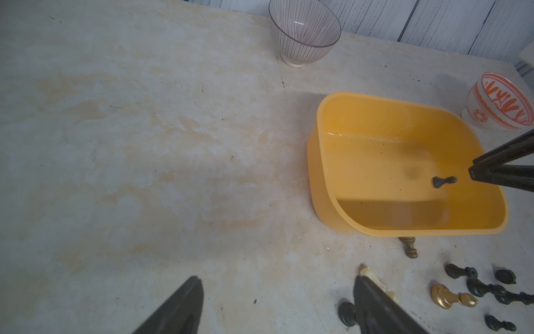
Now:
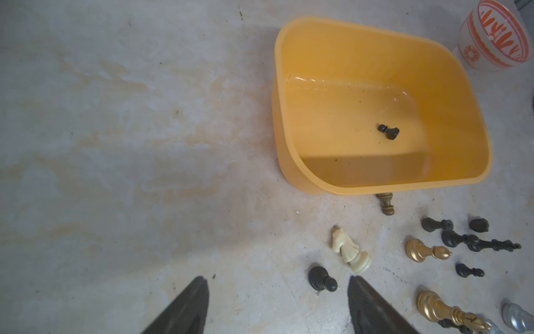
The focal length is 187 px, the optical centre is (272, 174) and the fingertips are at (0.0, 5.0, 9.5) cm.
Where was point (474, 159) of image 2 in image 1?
[490, 210]
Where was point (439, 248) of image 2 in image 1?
[464, 295]
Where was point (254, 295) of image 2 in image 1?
[289, 324]
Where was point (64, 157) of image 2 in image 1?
[148, 189]
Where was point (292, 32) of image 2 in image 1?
[331, 102]
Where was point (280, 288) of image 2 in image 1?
[312, 319]
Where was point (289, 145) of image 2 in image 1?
[327, 186]
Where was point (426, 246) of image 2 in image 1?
[452, 292]
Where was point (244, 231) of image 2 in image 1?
[281, 262]
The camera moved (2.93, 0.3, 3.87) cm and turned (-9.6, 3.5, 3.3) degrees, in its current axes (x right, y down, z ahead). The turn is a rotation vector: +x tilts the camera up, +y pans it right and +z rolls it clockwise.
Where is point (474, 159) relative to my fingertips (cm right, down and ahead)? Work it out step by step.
Match in image 1: (490, 210)
Lens distortion: small, but non-square pixels can throw off triangulation
Estimated depth ≈ 21.2 cm
Right of the camera = (x − centre x) × depth / focal length = (474 − 272) × 21.2 / 187 = 22.9 cm
Down from the camera = (y − centre y) × depth / focal length = (159 − 174) × 21.2 / 187 = -1.7 cm
From the fingertips = (right, down, depth) − fingertips = (22.9, -1.7, 21.2) − (0.0, 5.0, 9.5) = (22.9, -6.7, 11.7) cm
Between the fingers? no
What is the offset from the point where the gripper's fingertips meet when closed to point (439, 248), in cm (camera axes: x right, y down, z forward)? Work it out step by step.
Match in image 1: (464, 295)
Lens distortion: small
Without the rotation = (464, 295) rotated by (9.6, -3.5, -3.3) degrees = (433, 240)
Disparity in y = 240 − 248 = -8 px, too small to triangulate
Estimated depth ≈ 19.7 cm
Right of the camera ≈ 17.6 cm
Down from the camera ≈ 7.3 cm
From the fingertips = (right, down, depth) − fingertips = (17.6, 7.3, 19.7) − (0.0, 5.0, 9.5) = (17.6, 2.3, 10.2) cm
Between the fingers? no
